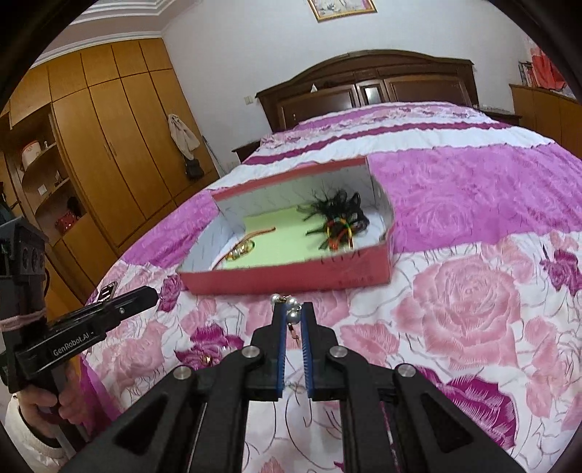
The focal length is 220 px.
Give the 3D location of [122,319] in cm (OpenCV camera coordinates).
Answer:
(-13.6, 5.3, 13.6)

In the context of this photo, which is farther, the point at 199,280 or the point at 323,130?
the point at 323,130

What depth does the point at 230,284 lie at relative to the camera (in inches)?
9.96

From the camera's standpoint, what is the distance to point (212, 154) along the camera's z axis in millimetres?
2355

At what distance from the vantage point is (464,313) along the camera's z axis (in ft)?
0.460

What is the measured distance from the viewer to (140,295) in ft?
0.510

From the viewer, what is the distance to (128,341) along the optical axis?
251mm

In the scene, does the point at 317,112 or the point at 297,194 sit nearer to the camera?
the point at 297,194

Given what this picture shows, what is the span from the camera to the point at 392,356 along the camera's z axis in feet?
0.470

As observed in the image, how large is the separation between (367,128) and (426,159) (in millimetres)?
600

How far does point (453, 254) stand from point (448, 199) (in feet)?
0.376

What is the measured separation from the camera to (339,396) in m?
0.065

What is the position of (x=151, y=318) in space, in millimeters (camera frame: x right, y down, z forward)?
(-217, 101, 285)

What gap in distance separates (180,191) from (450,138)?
7.349 ft

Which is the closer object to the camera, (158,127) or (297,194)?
(297,194)

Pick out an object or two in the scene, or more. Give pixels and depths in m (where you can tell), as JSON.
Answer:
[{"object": "orange cord", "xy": [263, 231]}, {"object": "red shoebox", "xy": [291, 278], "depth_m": 0.224}, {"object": "pearl earring", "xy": [293, 316], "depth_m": 0.112}, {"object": "wardrobe", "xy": [109, 146]}]

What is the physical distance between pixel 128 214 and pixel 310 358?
2.041m

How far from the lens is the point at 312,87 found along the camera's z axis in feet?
5.161
